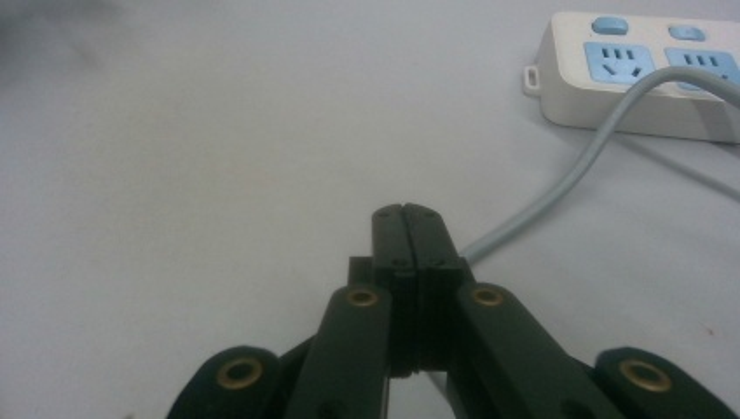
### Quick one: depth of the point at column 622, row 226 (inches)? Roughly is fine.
7 inches

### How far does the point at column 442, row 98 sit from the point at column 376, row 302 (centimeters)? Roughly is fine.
19 centimeters

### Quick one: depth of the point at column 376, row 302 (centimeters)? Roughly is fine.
7 centimeters

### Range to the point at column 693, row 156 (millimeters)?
204 millimeters

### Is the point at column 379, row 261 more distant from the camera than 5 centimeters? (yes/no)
yes

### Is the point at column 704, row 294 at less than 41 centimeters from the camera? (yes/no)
yes

